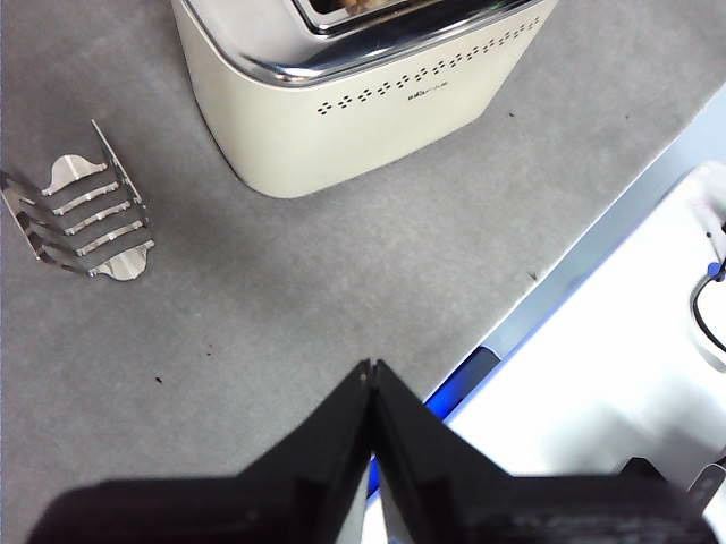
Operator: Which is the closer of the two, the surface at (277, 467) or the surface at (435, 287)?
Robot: The surface at (277, 467).
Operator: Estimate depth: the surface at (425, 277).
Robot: Around 44.2 cm.
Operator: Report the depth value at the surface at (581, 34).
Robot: Around 54.0 cm.
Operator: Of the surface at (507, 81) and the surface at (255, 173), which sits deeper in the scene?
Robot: The surface at (507, 81).
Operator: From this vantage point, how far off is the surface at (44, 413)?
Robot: Around 36.5 cm.
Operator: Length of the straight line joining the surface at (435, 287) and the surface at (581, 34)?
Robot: Around 32.5 cm.
